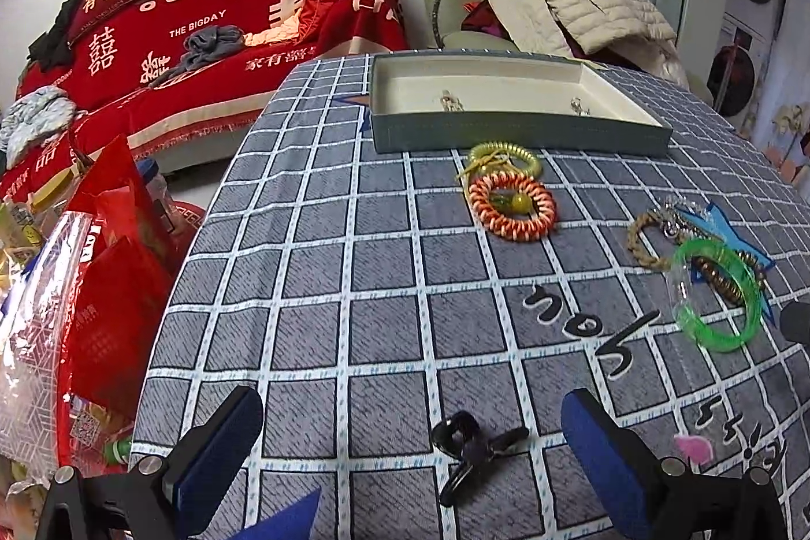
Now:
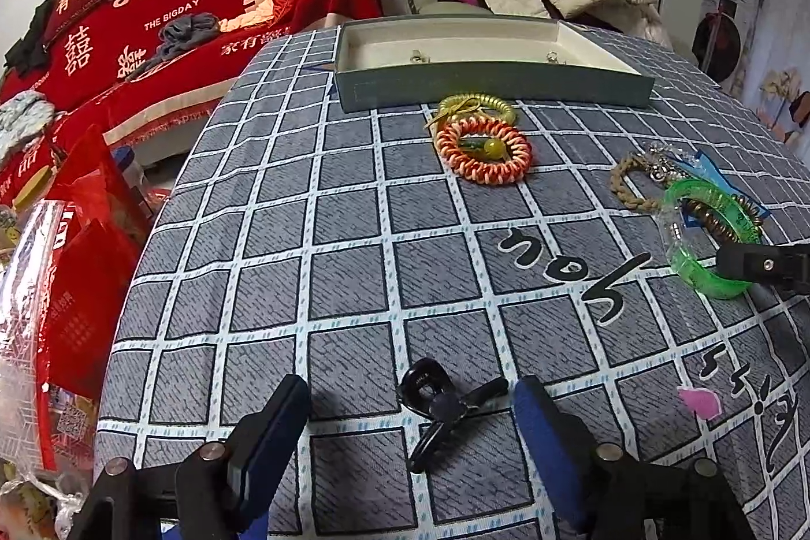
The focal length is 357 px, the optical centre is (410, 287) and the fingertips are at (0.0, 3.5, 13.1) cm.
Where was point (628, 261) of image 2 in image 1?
[638, 319]
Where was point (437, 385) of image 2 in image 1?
[468, 433]
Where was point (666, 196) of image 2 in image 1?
[676, 255]
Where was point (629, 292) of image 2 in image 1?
[637, 348]
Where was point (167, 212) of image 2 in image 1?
[202, 240]
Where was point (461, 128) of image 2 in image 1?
[491, 182]
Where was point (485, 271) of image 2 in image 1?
[510, 326]
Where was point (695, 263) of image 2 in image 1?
[698, 320]
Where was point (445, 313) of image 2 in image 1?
[474, 364]
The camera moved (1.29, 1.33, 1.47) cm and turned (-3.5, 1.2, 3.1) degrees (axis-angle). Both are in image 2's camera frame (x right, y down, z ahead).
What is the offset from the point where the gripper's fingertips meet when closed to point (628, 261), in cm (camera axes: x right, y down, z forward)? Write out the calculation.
In image 1: (638, 319)
Lens distortion: too large to triangulate
Estimated depth ≈ 15.4 cm
Right of the camera ≈ 10.8 cm
Down from the camera ≈ -1.3 cm
From the fingertips = (right, down, depth) - fingertips = (10.8, -1.3, 15.4) - (0.0, 3.5, 13.1) = (10.8, -4.8, 2.3) cm
Would the fingertips close on that exact spot? no
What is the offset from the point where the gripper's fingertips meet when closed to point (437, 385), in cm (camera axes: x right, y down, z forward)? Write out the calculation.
In image 1: (468, 433)
Lens distortion: too large to triangulate
Estimated depth ≈ 10.8 cm
Right of the camera = (x - centre x) · depth / focal length = (437 - 410) · 10.8 / 357 = 0.8 cm
Down from the camera = (y - centre y) · depth / focal length = (385 - 287) · 10.8 / 357 = 3.0 cm
From the fingertips = (right, down, depth) - fingertips = (0.8, 3.0, 10.8) - (0.0, 3.5, 13.1) = (0.8, -0.5, -2.3) cm
Would the fingertips close on that exact spot? yes
